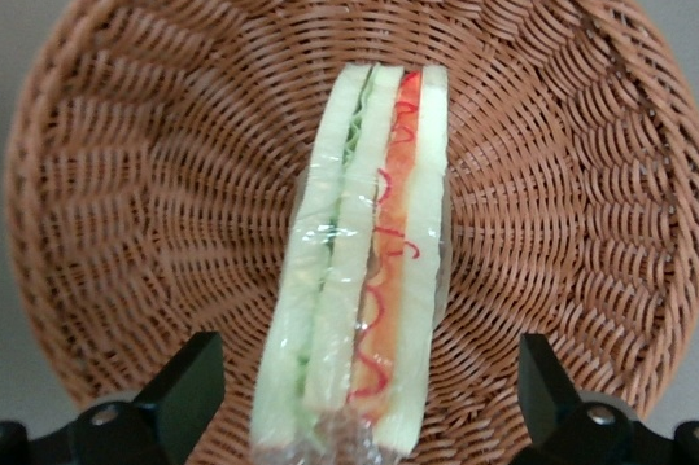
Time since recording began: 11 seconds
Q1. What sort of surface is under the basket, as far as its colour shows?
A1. A plain grey surface

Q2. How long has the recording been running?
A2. 11 seconds

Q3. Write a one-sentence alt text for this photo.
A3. A sandwich in clear plastic lies in a round brown wicker basket, with two black gripper fingers at the bottom of the view.

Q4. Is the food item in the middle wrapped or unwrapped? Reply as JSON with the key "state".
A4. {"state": "wrapped"}

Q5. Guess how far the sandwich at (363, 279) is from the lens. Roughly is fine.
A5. about 6 in

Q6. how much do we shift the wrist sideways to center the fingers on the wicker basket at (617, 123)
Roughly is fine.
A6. right 4 in

